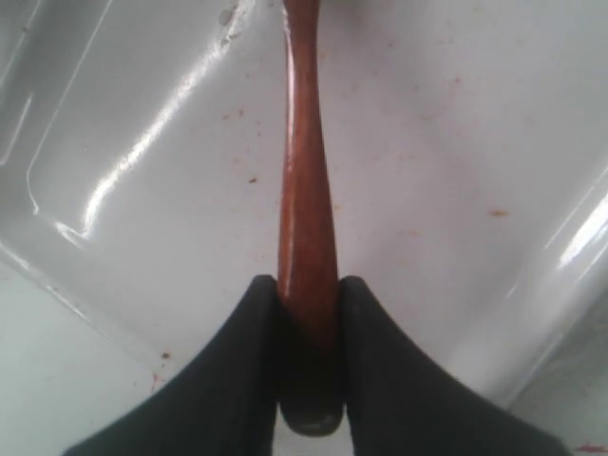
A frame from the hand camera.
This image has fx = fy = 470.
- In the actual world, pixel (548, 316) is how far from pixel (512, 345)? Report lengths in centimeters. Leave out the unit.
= 1.5
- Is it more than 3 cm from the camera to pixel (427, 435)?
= Yes
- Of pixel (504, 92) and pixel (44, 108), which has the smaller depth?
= pixel (504, 92)
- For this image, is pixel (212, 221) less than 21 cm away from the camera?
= Yes
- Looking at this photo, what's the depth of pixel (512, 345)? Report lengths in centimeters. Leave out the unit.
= 15.3
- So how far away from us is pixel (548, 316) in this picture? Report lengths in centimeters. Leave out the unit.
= 15.2
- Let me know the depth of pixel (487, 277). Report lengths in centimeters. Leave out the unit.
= 15.1
